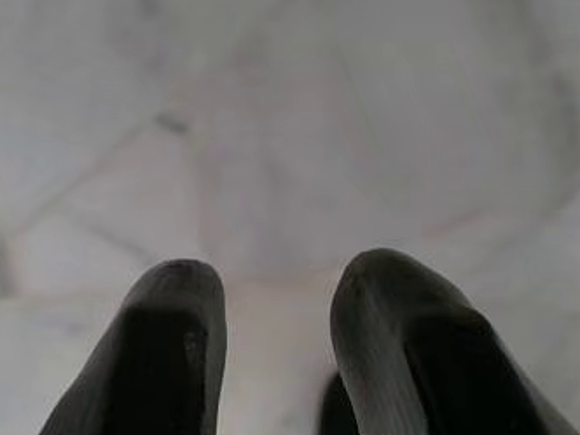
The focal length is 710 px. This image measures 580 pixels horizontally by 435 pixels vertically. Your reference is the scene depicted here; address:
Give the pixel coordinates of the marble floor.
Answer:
(191,46)

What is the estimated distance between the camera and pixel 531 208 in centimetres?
68.5

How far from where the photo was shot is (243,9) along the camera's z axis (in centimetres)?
74.6

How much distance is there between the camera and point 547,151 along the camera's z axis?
701 mm

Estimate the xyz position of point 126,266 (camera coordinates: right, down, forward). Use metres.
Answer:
(-0.158, 0.048, 0.682)

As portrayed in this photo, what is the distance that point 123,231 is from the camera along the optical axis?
688 mm

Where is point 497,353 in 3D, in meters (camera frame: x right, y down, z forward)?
(0.021, 0.014, 0.073)

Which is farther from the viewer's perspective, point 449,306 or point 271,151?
point 271,151

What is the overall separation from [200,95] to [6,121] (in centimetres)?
21.1

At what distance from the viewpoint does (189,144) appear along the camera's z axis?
0.700 metres

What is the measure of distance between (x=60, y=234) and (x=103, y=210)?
5.0cm

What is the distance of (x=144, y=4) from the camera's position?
2.482 ft

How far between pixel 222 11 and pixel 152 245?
0.257m

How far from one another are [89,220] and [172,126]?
12.4 centimetres

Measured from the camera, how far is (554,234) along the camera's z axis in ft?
2.232

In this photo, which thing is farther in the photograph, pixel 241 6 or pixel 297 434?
pixel 241 6

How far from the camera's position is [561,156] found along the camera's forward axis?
699 mm
